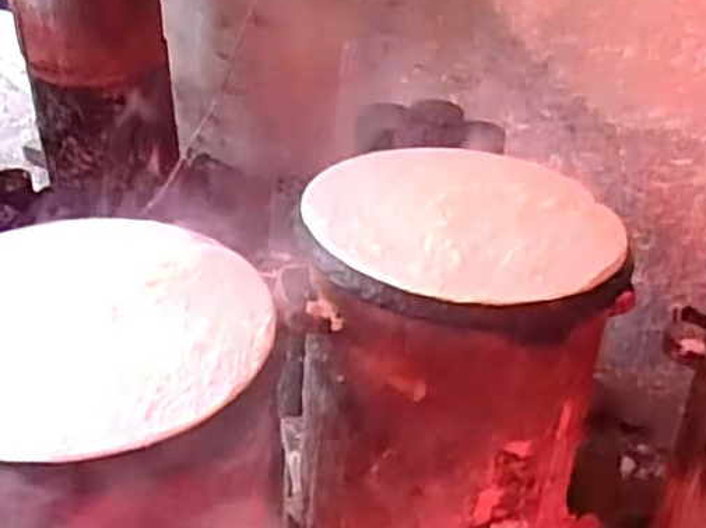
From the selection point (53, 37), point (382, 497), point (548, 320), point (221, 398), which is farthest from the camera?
point (53, 37)

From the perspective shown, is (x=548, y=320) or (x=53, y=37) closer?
(x=548, y=320)

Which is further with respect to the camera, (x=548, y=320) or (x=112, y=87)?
(x=112, y=87)

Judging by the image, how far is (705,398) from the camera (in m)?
1.148

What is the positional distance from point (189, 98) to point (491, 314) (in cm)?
184.5

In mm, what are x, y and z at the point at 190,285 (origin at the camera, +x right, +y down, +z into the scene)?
(-167, 22, 912)

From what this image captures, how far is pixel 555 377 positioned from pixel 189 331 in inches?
17.49

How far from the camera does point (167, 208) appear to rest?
8.230 feet

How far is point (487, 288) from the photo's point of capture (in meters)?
0.955

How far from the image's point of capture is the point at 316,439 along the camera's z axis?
3.846 ft

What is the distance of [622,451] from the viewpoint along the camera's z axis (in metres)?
2.009

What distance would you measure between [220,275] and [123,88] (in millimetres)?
1518

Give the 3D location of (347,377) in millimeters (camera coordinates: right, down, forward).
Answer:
(-7, 135, 1066)

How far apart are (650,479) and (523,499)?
3.083ft

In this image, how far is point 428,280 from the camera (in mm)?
959

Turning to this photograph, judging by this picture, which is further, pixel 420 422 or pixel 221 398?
pixel 420 422

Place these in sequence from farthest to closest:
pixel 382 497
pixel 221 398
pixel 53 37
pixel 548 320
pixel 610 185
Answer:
pixel 53 37, pixel 610 185, pixel 382 497, pixel 548 320, pixel 221 398

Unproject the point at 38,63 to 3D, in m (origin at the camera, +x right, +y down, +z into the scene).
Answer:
(-0.793, -0.505, 2.180)

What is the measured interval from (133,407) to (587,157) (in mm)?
1375

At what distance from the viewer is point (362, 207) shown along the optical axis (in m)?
1.065

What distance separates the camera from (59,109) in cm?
225.2

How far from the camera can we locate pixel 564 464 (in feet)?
3.733

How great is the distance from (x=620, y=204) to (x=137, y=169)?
4.254ft
